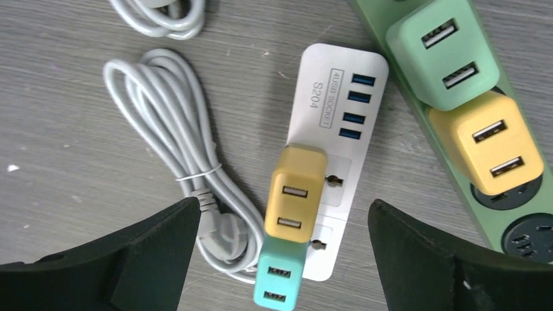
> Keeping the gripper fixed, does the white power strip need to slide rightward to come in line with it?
no
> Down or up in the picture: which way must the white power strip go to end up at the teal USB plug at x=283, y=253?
down
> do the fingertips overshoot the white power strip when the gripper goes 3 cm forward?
no
